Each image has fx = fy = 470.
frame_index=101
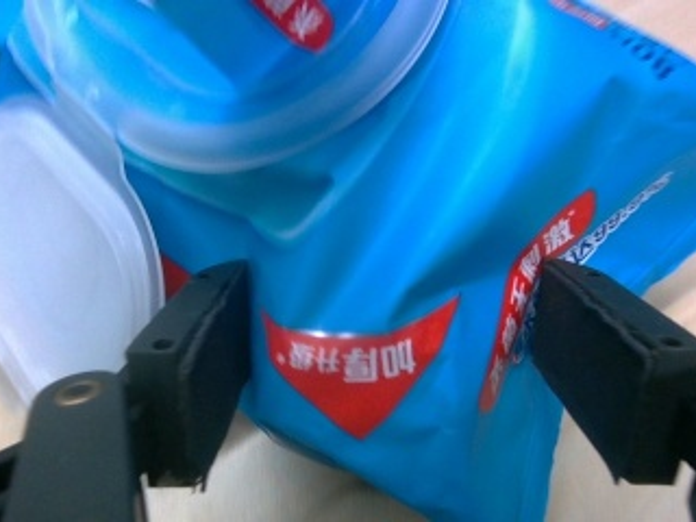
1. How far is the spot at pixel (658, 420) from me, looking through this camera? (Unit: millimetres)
67
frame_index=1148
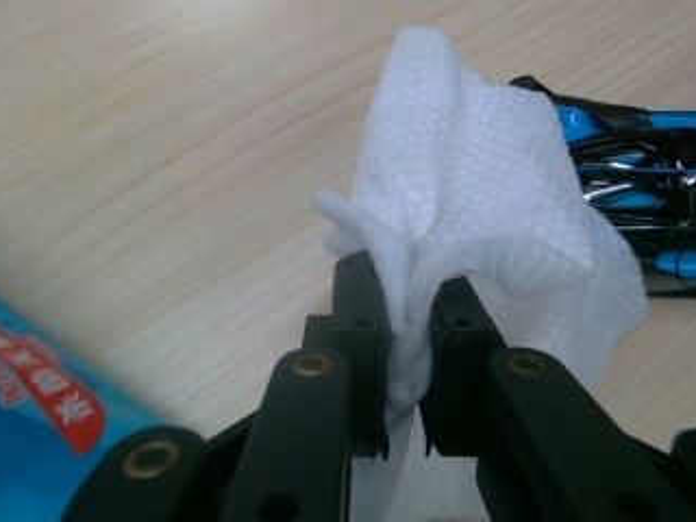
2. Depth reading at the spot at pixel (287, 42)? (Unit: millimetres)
196
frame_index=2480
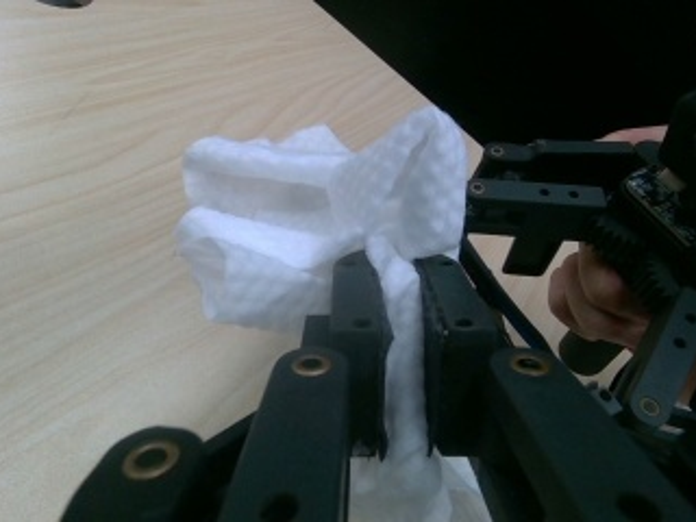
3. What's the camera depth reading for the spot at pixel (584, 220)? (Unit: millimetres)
165
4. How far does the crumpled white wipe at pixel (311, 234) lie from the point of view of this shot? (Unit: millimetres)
131
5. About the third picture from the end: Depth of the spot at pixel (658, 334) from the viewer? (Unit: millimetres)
68
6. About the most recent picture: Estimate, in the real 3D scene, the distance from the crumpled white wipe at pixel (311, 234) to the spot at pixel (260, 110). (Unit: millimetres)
231
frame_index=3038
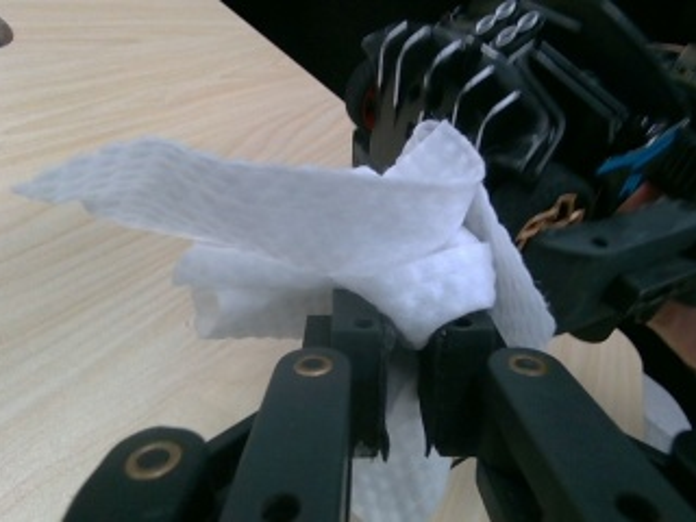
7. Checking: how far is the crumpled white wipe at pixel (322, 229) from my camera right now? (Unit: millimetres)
91
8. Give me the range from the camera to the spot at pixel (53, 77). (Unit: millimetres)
289
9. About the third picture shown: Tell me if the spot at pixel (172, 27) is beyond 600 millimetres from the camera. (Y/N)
N
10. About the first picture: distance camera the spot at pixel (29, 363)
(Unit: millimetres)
116
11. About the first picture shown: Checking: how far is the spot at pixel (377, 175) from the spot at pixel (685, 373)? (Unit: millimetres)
55
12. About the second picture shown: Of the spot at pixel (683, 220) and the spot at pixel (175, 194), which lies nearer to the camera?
spot at pixel (683, 220)
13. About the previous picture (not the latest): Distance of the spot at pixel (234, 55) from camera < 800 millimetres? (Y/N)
Y
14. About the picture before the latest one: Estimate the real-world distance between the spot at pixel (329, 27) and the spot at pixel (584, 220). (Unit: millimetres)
383
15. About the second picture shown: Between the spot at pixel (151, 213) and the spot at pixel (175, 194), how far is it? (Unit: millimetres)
11
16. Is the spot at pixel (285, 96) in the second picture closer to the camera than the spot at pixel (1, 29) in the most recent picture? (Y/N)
Y
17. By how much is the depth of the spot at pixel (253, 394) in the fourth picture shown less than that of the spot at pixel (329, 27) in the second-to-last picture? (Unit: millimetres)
245
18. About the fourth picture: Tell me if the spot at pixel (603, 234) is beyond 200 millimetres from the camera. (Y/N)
N
